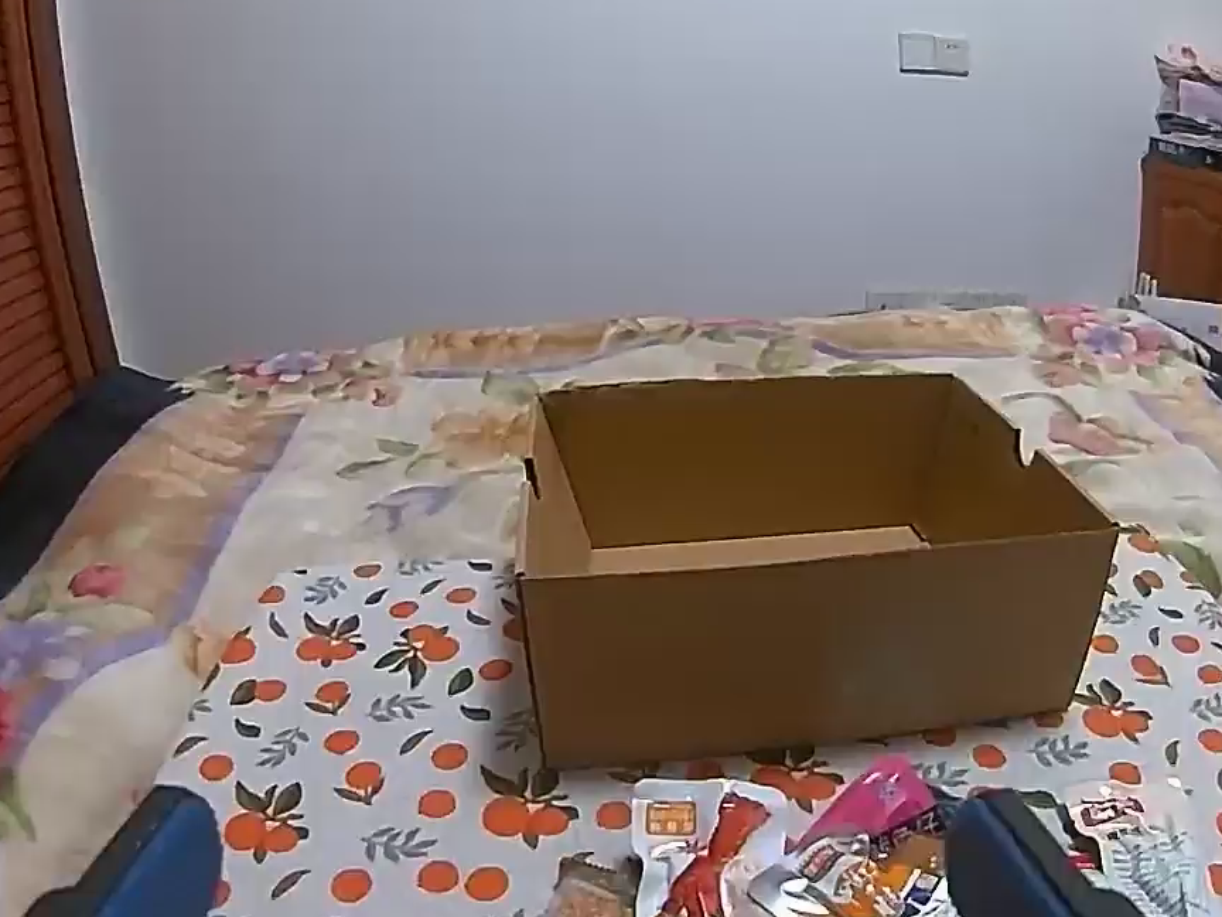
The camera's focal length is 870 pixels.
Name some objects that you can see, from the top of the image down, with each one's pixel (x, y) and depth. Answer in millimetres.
cardboard box: [709, 568]; 381 mm
pink snack packet: [891, 793]; 370 mm

